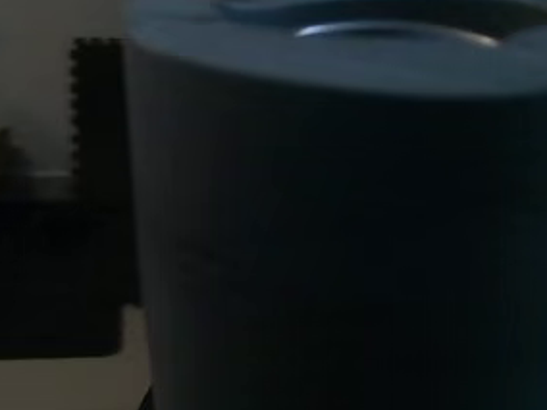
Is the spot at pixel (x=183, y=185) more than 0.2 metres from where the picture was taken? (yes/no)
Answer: No.
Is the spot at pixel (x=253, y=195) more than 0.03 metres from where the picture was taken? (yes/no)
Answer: Yes.
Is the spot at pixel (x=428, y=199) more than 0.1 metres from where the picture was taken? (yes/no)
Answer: No.
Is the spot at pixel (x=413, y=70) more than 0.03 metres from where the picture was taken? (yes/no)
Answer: Yes.
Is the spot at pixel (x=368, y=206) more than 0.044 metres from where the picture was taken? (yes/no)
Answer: Yes.
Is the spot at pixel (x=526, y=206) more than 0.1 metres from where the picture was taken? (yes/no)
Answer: No.
